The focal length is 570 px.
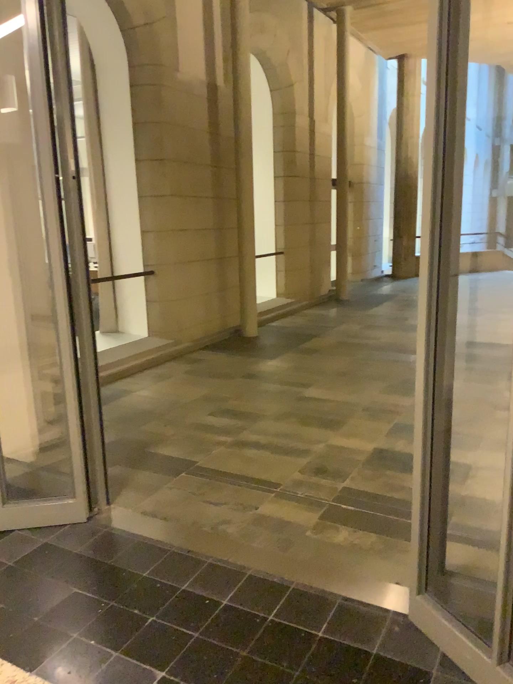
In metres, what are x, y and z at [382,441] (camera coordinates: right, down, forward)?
(0.84, 0.71, 3.78)

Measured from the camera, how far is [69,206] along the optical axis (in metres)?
2.59

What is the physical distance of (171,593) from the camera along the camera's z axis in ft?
7.51

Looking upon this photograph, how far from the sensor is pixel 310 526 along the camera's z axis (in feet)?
9.06

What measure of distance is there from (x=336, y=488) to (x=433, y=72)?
2187 millimetres

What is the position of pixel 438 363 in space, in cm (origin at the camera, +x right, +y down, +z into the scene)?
(60, 9, 186)

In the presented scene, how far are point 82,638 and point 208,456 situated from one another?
160cm

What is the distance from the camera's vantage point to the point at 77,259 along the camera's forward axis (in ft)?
8.69

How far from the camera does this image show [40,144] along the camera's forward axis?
2.53m

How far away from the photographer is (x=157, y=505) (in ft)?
9.80

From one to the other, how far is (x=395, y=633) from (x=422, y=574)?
9.4 inches

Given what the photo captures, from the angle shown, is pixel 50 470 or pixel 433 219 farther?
pixel 50 470

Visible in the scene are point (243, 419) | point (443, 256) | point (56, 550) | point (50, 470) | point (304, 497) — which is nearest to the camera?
point (443, 256)

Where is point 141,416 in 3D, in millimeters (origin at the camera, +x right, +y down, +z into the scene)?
(-875, 633, 4359)

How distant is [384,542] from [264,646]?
2.78ft

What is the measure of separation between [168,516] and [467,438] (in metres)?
2.12

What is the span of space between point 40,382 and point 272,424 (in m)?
1.62

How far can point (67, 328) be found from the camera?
2656 millimetres

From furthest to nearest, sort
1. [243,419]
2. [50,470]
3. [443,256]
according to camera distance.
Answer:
[243,419]
[50,470]
[443,256]

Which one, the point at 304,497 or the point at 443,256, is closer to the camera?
the point at 443,256

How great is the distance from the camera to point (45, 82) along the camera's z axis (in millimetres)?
2459

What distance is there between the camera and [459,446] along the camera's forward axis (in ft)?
12.2

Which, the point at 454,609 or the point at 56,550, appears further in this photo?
the point at 56,550
